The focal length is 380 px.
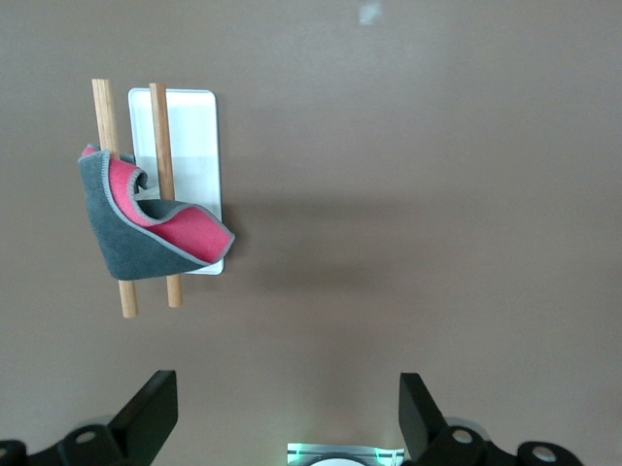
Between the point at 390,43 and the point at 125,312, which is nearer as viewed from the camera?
the point at 125,312

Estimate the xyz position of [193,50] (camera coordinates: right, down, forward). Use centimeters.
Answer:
(-14.2, -22.0, 44.2)

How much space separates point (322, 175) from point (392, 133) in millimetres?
101

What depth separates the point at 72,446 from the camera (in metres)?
0.10

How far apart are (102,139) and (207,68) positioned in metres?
0.16

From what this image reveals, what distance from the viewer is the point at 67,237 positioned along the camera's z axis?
51.9 centimetres

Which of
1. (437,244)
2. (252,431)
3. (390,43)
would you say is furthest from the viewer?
(252,431)

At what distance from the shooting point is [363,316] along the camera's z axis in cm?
54.4

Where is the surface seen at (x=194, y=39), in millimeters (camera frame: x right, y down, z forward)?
(-140, -232, 438)

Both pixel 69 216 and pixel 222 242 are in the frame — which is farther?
pixel 69 216

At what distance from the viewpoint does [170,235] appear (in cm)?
37.2

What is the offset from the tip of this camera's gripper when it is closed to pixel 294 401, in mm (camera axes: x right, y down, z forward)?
(-20, 198, 429)

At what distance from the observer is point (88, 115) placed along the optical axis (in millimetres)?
467

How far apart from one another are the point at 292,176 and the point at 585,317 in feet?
1.52

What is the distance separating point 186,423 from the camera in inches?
24.15

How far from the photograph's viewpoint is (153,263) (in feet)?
1.23

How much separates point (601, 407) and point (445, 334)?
11.13 inches

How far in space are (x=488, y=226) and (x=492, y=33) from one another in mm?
232

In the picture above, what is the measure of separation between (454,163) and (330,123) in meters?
0.16

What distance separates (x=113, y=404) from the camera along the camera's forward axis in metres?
0.61

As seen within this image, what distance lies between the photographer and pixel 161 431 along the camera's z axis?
0.440 feet

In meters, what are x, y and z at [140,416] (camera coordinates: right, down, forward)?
(-0.055, 0.057, 0.117)

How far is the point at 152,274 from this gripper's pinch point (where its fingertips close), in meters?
0.27

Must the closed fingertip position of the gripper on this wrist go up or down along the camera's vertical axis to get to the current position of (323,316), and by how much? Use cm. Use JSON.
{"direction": "down", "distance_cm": 5.2}

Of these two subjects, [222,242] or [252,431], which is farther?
[252,431]

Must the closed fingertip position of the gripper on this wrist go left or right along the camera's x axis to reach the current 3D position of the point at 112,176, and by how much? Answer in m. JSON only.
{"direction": "left", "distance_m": 0.168}

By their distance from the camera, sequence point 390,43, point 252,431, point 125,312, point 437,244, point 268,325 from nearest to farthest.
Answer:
point 125,312, point 390,43, point 437,244, point 268,325, point 252,431
